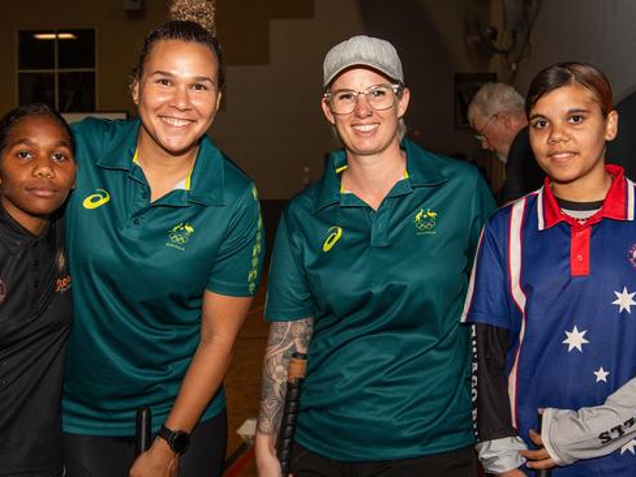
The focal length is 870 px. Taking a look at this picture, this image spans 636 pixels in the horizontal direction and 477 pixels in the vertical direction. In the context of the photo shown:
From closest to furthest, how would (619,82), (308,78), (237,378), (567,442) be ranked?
1. (567,442)
2. (619,82)
3. (237,378)
4. (308,78)

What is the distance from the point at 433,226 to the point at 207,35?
74 cm

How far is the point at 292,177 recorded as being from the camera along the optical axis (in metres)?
16.0

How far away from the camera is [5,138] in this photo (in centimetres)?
204

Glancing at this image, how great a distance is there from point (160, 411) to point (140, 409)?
1.18 feet

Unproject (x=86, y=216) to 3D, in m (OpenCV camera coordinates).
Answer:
(-0.56, -0.05, 2.09)

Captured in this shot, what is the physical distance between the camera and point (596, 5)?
16.7ft

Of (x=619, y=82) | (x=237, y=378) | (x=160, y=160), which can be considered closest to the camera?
(x=160, y=160)

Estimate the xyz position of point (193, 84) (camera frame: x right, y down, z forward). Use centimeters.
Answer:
(-30, -38, 211)

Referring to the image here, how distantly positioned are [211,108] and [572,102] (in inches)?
33.9

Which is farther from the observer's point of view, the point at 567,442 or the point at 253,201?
the point at 253,201

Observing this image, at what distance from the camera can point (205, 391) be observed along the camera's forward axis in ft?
6.93

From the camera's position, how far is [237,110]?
630 inches

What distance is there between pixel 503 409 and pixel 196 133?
0.97 meters

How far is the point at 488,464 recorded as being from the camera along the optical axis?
74.8 inches

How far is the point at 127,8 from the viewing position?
16.1 metres

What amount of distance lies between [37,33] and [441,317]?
1598 cm

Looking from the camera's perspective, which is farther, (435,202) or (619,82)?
(619,82)

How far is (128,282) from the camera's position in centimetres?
206

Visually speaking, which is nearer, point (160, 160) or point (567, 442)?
point (567, 442)

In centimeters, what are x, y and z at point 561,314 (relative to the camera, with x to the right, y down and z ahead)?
(53, 17, 190)

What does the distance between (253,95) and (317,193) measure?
14150 millimetres

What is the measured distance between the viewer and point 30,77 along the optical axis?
16.3m
